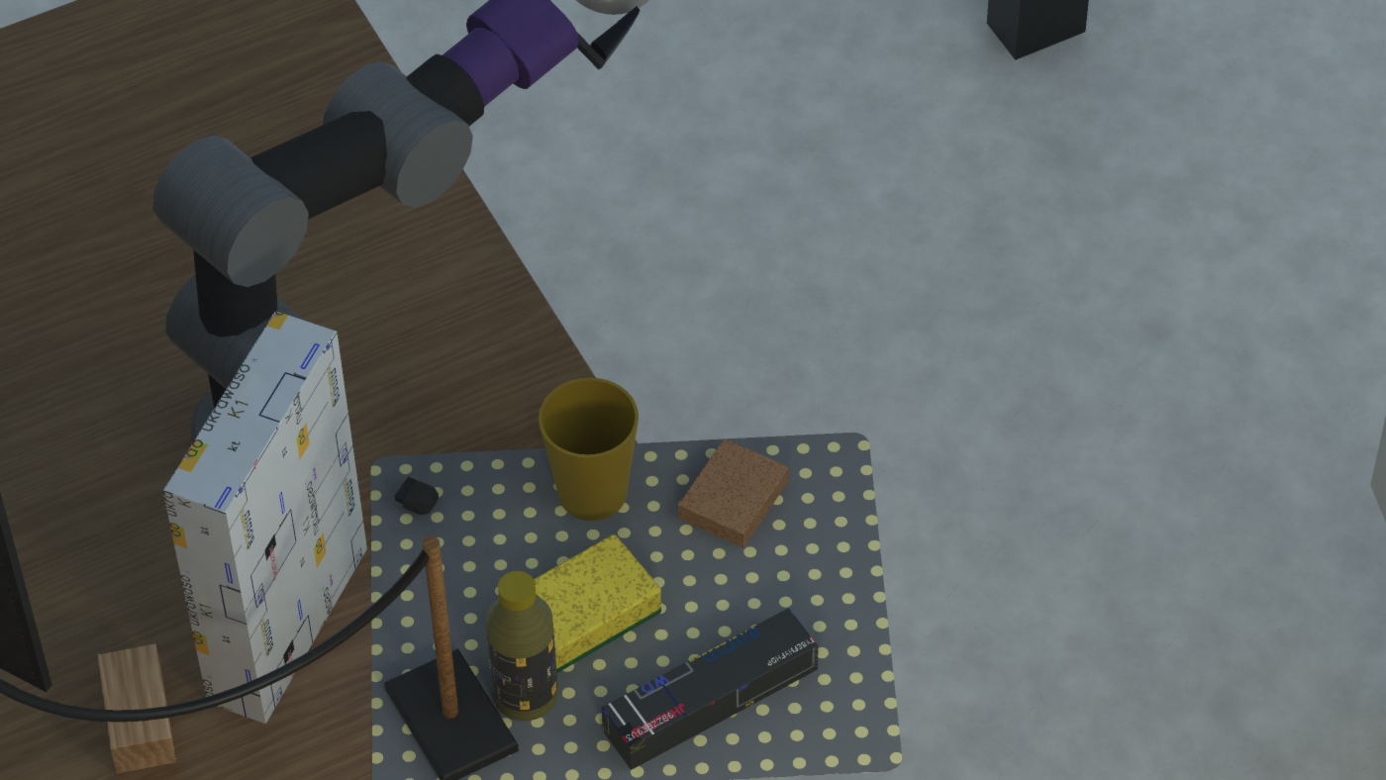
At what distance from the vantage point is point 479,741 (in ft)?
10.18

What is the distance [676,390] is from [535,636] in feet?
4.69

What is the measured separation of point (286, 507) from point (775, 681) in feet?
1.43

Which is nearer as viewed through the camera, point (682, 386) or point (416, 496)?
point (416, 496)

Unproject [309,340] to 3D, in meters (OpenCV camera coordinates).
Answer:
(-0.304, -0.040, 2.993)

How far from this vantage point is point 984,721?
417.2 cm

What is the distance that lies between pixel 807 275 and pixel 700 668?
1.50 m

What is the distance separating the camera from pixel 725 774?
3.10m

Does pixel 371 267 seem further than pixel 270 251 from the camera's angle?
Yes

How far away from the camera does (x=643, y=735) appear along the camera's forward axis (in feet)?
10.09

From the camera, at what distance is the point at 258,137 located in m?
3.53

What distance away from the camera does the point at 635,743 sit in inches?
120.99

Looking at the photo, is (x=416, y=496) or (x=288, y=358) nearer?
(x=288, y=358)

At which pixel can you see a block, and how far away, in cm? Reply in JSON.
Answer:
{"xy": [136, 690], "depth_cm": 310.8}

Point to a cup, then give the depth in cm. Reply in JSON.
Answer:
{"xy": [590, 444], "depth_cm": 326.6}

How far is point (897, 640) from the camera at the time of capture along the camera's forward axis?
423.7cm

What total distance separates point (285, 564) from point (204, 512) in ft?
0.54

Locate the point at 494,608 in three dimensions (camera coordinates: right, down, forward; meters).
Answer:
(-0.160, 0.176, 3.047)

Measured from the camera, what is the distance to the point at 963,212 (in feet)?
15.15
